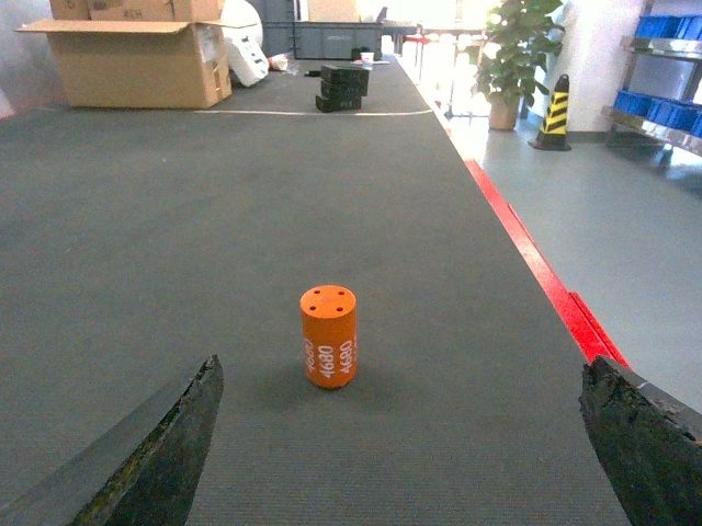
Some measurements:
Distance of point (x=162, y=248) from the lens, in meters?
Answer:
0.596 m
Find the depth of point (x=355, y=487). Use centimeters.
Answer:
29.7 cm
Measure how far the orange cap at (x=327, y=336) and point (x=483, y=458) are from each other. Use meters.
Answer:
0.145 m
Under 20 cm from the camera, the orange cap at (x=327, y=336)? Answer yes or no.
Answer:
no
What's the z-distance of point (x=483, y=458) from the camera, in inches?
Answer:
12.5 in
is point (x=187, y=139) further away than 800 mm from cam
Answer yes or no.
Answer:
yes
